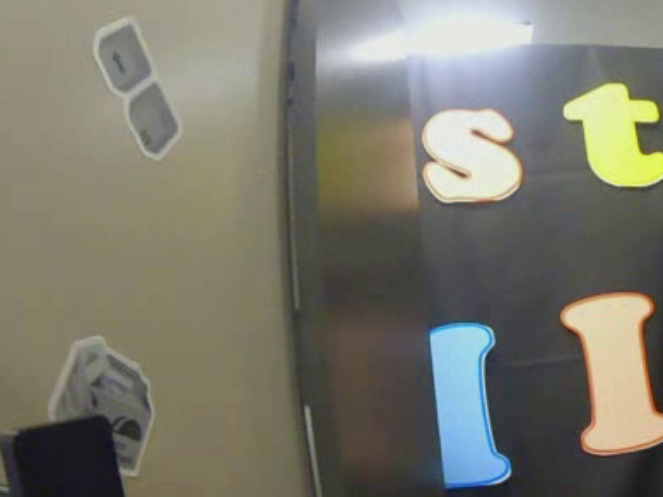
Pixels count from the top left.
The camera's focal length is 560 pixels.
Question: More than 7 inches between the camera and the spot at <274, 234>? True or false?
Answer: true

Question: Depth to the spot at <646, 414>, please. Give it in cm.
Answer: 74.7

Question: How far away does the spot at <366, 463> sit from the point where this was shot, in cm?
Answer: 31.7

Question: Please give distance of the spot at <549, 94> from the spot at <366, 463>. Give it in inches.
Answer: 36.8

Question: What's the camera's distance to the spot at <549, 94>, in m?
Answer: 0.987

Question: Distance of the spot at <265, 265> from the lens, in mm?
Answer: 289

